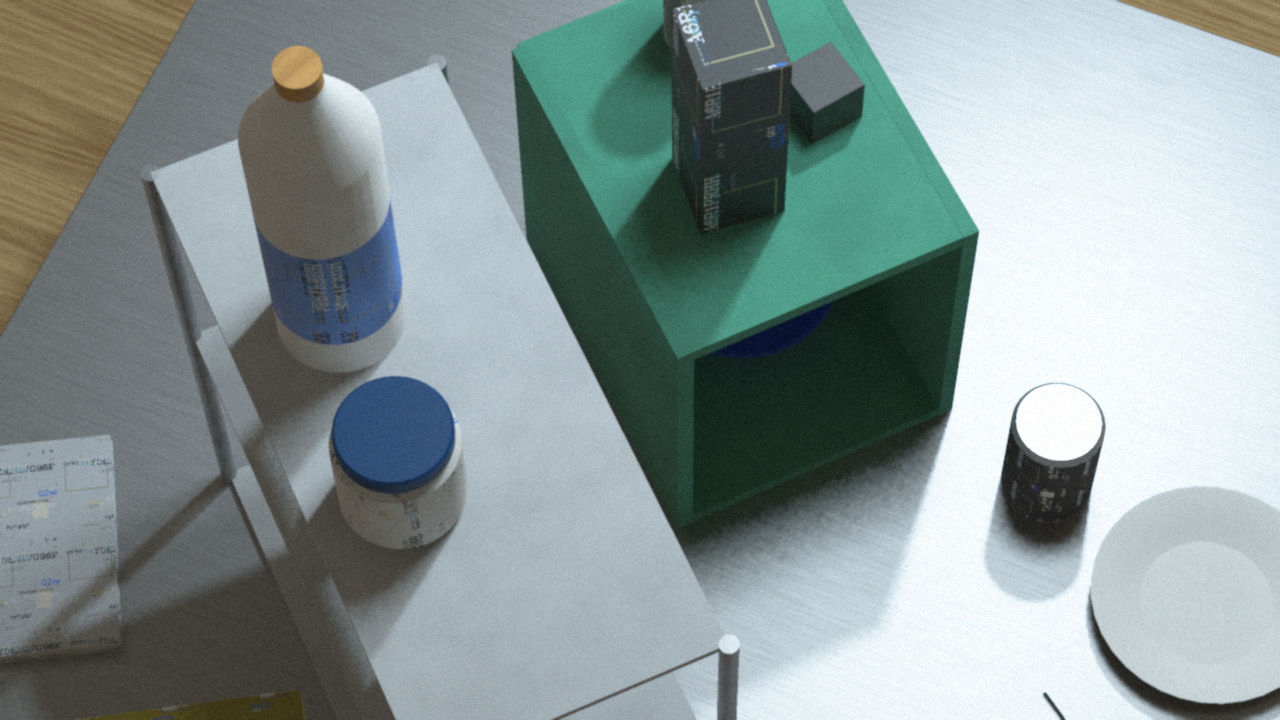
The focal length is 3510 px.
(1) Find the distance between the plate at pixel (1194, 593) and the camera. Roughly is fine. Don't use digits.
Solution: two hundred seventy-eight centimetres
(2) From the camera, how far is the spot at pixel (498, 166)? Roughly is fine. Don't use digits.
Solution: two hundred ninety-eight centimetres
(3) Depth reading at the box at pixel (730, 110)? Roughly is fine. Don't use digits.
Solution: two hundred forty-six centimetres
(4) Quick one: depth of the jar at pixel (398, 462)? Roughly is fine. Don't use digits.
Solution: two hundred twenty-one centimetres
